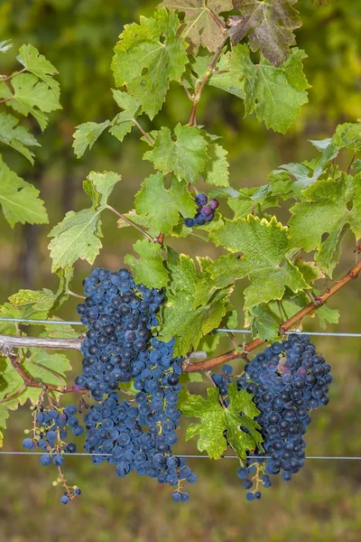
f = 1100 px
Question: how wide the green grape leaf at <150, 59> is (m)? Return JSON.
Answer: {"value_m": 0.078}

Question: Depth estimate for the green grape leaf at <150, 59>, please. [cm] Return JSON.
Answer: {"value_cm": 119.8}

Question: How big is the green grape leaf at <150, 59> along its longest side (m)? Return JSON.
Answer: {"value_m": 0.111}

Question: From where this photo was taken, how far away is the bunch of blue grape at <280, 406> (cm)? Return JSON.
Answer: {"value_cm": 124.5}

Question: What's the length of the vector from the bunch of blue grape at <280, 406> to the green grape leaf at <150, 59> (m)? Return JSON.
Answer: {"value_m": 0.413}

